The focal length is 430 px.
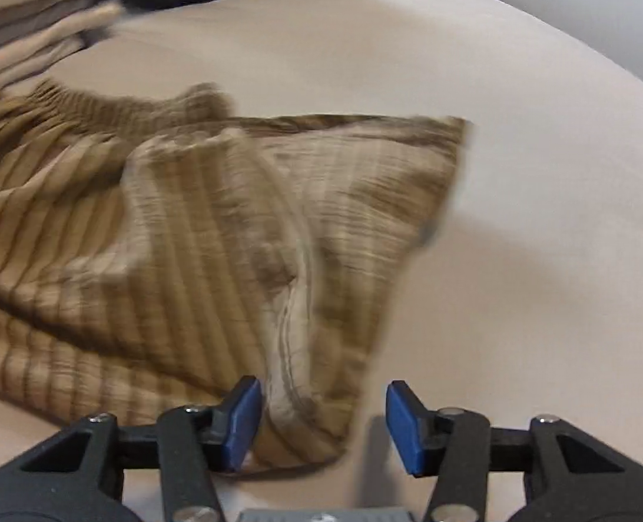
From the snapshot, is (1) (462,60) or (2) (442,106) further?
(1) (462,60)

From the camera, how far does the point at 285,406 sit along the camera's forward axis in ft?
0.423

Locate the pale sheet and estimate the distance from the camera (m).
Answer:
[599, 184], 0.328 m

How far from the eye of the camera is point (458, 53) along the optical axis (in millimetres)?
477

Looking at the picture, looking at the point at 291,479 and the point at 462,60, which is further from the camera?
the point at 462,60

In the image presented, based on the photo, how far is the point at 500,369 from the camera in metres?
0.189

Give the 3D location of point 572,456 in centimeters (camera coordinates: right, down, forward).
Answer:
(5.2, 4.0, 7.3)

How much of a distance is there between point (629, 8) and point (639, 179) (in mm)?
1510

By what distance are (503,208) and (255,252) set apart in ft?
0.621

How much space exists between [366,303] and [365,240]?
0.028 metres

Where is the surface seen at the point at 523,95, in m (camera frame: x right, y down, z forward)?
(0.221, -0.186, 0.424)

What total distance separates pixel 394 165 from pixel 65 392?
0.170 meters

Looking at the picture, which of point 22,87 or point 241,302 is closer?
point 241,302

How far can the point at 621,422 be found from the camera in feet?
0.575

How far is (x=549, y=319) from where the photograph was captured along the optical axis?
214mm

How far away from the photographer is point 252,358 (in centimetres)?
14.4

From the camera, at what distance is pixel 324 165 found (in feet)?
0.638

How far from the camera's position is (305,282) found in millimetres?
143
